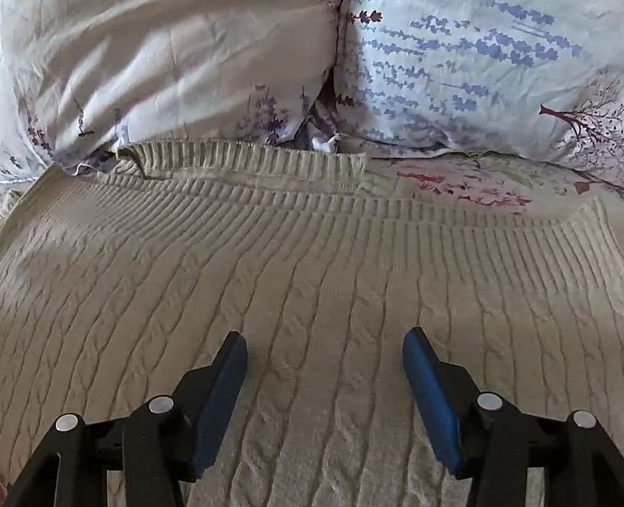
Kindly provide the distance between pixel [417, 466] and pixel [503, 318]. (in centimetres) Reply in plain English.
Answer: Looks like 7.6 centimeters.
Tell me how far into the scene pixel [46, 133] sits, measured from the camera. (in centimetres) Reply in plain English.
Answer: I'd say 20.6 centimeters.
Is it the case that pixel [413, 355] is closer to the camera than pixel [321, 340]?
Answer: Yes
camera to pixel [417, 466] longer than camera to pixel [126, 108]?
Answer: No
